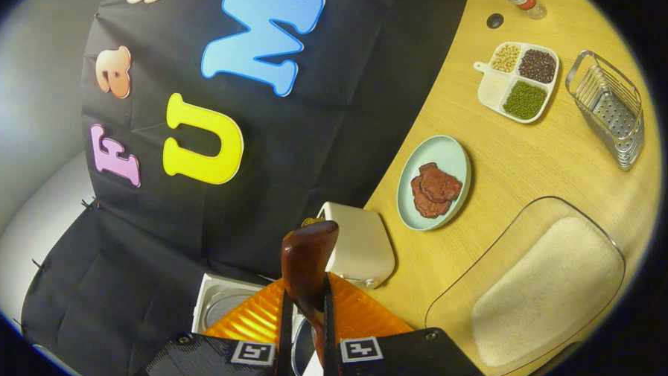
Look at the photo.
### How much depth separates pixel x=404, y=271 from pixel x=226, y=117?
Pixel x=226, y=117 is 0.199 meters farther back.

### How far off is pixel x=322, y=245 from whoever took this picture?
It's 0.102 meters away.

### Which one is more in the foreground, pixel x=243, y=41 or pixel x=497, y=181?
Going with pixel x=497, y=181.

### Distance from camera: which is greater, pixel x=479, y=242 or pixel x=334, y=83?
The more distant is pixel x=334, y=83.

